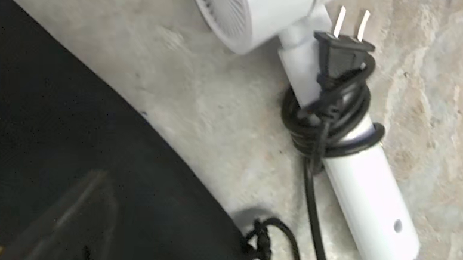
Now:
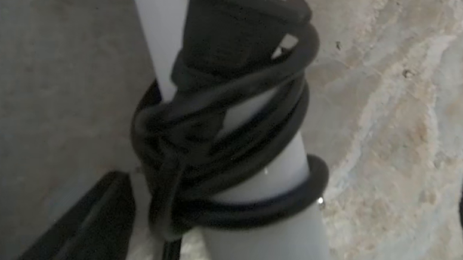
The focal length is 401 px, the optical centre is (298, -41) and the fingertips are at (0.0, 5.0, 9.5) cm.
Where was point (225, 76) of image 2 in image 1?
[342, 80]
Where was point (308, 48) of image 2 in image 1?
[371, 63]
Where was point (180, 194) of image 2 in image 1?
[326, 140]
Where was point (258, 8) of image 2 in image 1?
[354, 47]
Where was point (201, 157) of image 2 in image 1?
[336, 119]
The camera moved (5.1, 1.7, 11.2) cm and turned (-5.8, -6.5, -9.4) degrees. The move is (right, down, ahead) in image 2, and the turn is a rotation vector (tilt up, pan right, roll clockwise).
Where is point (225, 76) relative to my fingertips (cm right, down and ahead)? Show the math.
Same point in image 1: (342, 80)
Lens distortion: small
With the camera's turn undone = (342, 80) rotated by (5.8, 6.5, 9.4) degrees = (370, 48)
Disparity in x = 370 - 225 = 145 px
Pixels from centre = 370 - 298 = 72 px
Depth = (focal length * move right - pixels from centre * move ahead) / disparity = (401 * 5.1 - 72 * 11.2) / 145 = (2045.1 - 806.4) / 145 = 1238.7 / 145 = 8.5 cm
Right of the camera ≈ -1.6 cm
Down from the camera ≈ 2.3 cm
From the fingertips = (right, down, depth) - fingertips = (-1.6, 2.3, 8.5) - (0.0, 5.0, 9.5) = (-1.6, -2.7, -1.0) cm
If I closed now, would that point be between the fingertips? no
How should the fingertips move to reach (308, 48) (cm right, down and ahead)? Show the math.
Same point in image 1: (371, 63)
Lens distortion: small
With the camera's turn undone = (371, 63) rotated by (5.8, 6.5, 9.4) degrees = (402, 37)
Disparity in x = 402 - 308 = 94 px
Pixels from centre = 402 - 298 = 104 px
Depth = (focal length * move right - pixels from centre * move ahead) / disparity = (401 * 5.1 - 104 * 11.2) / 94 = (2045.1 - 1164.8) / 94 = 880.3 / 94 = 9.4 cm
Right of the camera = (x - centre x) * depth / focal length = (308 - 298) * 9.4 / 401 = 0.2 cm
Down from the camera = (y - centre y) * depth / focal length = (48 - (-41)) * 9.4 / 401 = 2.1 cm
From the fingertips = (right, down, depth) - fingertips = (0.2, 2.1, 9.4) - (0.0, 5.0, 9.5) = (0.2, -2.9, -0.1) cm
If I closed now, would that point be between the fingertips? no
